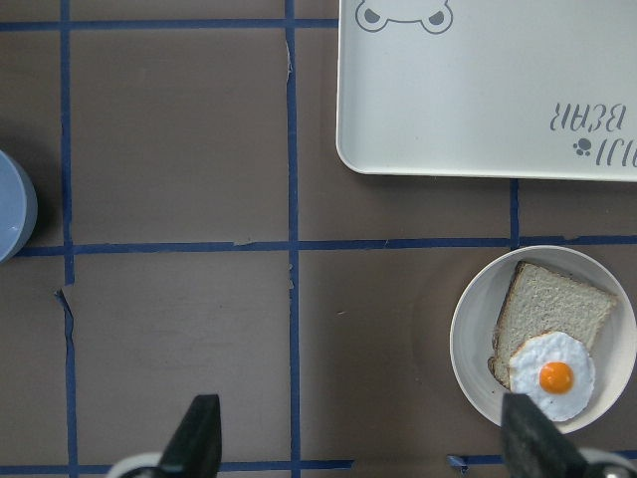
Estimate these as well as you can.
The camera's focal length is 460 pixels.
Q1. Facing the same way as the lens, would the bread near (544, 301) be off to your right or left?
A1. right

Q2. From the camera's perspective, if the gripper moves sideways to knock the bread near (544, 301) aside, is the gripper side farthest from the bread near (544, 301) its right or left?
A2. left

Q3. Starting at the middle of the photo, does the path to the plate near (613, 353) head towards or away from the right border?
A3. towards

